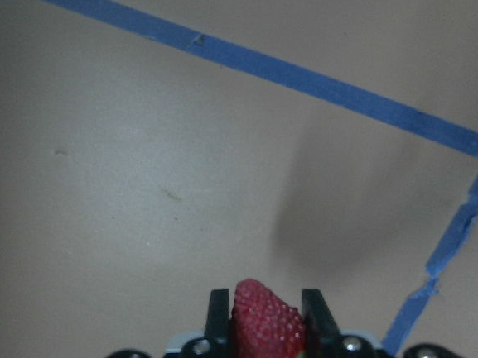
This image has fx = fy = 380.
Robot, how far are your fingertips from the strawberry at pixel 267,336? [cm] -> The fingertips are 2.8 cm from the strawberry at pixel 267,336.
